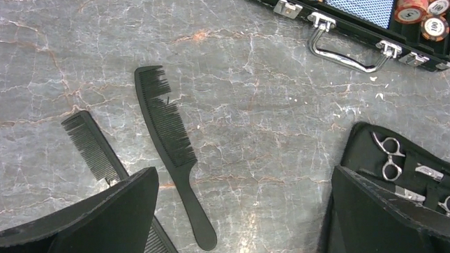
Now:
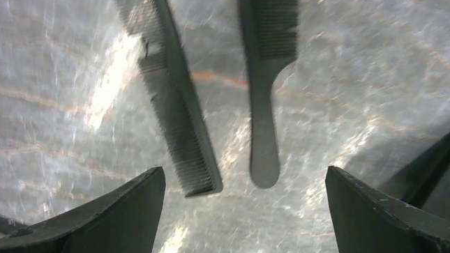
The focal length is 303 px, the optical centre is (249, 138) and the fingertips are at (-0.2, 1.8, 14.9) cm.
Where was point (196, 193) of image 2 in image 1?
out of view
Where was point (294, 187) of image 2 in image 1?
[232, 242]
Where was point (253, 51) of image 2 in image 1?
[170, 165]
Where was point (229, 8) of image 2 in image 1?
[150, 148]
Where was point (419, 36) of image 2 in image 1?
[261, 126]
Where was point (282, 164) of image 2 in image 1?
[216, 229]
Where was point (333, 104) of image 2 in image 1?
[231, 179]
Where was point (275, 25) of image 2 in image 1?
[178, 147]
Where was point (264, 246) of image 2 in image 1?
out of view
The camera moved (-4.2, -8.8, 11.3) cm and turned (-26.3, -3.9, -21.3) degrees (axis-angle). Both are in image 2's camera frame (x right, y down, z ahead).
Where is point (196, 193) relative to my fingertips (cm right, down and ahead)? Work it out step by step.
In image 1: out of view, so can't triangulate
Depth ≈ 21.8 cm
Right of the camera = (x - centre x) * depth / focal length = (196 - 249) * 21.8 / 303 = -3.8 cm
Down from the camera = (y - centre y) * depth / focal length = (193 - 138) * 21.8 / 303 = 4.0 cm
From the fingertips = (right, down, depth) - fingertips = (-3.8, 4.0, 21.8) - (-0.2, 1.8, 14.9) = (-3.6, 2.2, 6.9) cm
Would the fingertips close on that exact spot? no
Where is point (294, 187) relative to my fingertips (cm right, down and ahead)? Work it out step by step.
In image 1: (232, 242)
Lens distortion: small
With the camera's turn undone = (232, 242) rotated by (26.3, 3.9, 21.3) degrees = (243, 93)
Parallax in y = 93 - 187 = -94 px
Pixels from centre = 93 - 138 = -45 px
Depth = (focal length * move down - pixels from centre * move ahead) / parallax = (303 * (-8.8) - (-45) * 11.3) / (-94) = (-2666.4 - (-508.5)) / (-94) = -2157.9 / (-94) = 23.0 cm
Right of the camera = (x - centre x) * depth / focal length = (294 - 249) * 23.0 / 303 = 3.4 cm
Down from the camera = (y - centre y) * depth / focal length = (187 - 138) * 23.0 / 303 = 3.7 cm
From the fingertips = (right, down, depth) - fingertips = (3.4, 3.7, 23.0) - (-0.2, 1.8, 14.9) = (3.6, 1.9, 8.1) cm
Would the fingertips close on that exact spot? no
